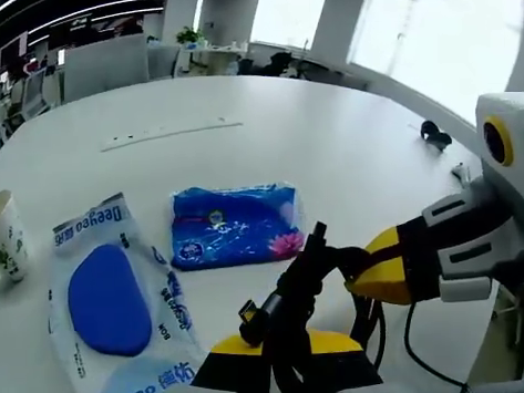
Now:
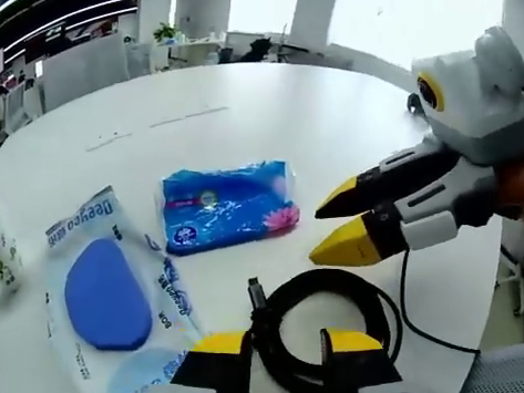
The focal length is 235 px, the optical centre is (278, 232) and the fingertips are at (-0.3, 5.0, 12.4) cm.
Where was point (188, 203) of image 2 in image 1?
[197, 220]
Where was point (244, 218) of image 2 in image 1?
[249, 241]
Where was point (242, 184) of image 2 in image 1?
[250, 206]
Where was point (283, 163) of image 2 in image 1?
[293, 189]
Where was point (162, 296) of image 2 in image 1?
[163, 308]
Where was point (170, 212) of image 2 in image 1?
[178, 227]
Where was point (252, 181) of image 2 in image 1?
[260, 203]
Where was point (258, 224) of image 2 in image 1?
[263, 247]
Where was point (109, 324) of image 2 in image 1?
[109, 329]
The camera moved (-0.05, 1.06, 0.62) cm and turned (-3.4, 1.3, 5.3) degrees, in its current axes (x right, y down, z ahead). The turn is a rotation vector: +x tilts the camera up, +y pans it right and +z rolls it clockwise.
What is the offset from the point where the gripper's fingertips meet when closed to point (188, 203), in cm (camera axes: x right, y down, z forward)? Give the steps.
Match in image 1: (197, 220)
Lens distortion: too large to triangulate
Depth ≈ 21.3 cm
Right of the camera ≈ -8.6 cm
Down from the camera ≈ -2.8 cm
From the fingertips = (right, down, depth) - fingertips = (-8.6, -2.8, 21.3) - (-0.3, 5.0, 12.4) = (-8.3, -7.8, 8.9) cm
Would closing now pinch that exact spot? no
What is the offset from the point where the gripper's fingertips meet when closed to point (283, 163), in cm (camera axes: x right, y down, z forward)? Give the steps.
Match in image 1: (293, 189)
Lens distortion: too large to triangulate
Depth ≈ 23.4 cm
Right of the camera ≈ 0.4 cm
Down from the camera ≈ -7.1 cm
From the fingertips = (right, down, depth) - fingertips = (0.4, -7.1, 23.4) - (-0.3, 5.0, 12.4) = (0.7, -12.1, 11.0) cm
Would closing now pinch that exact spot? no
